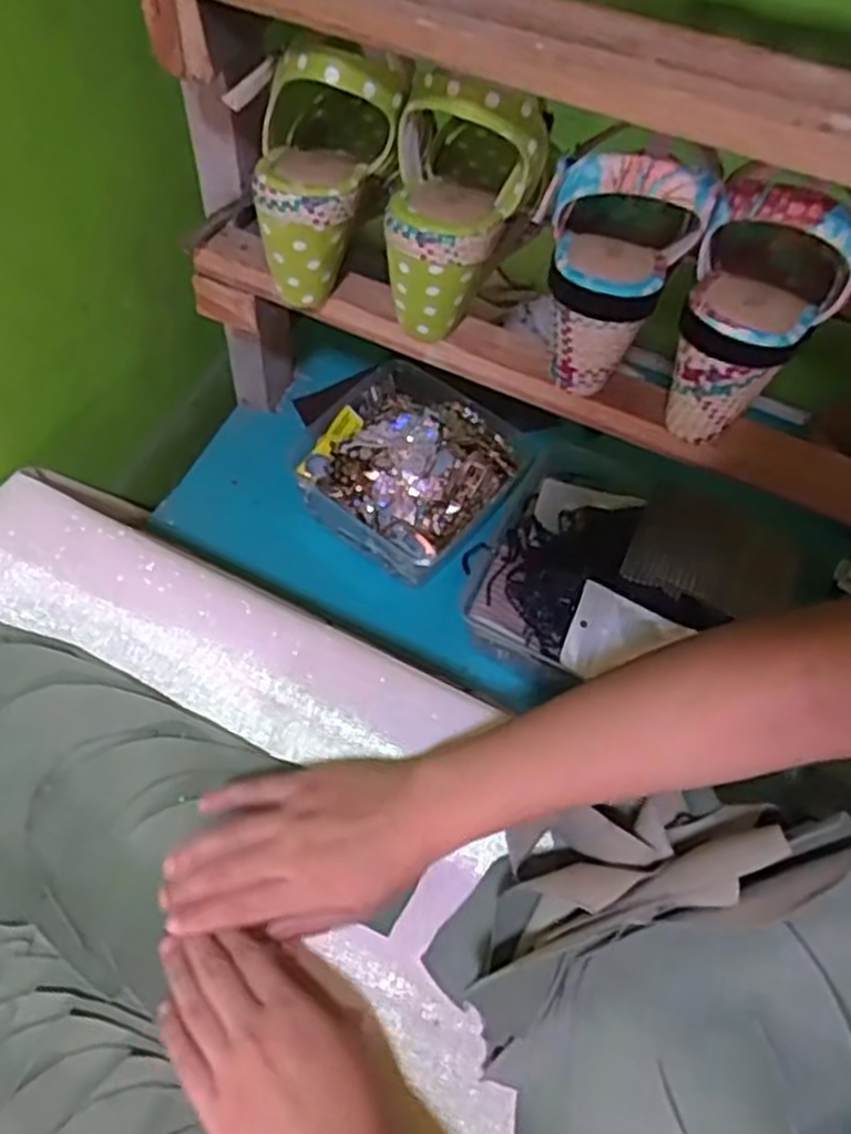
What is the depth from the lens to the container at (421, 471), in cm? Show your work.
Opposite edges: (301, 397), (481, 524)
Real span across the line of sight ≈ 18.6 cm
Span in pixels = sqrt((481 - 301)^2 + (524 - 397)^2) = 220 px
Focal length ≈ 840 px
Distance = focal length * real span / span in pixels = 840 * 18.6 / 220 = 71.0 cm
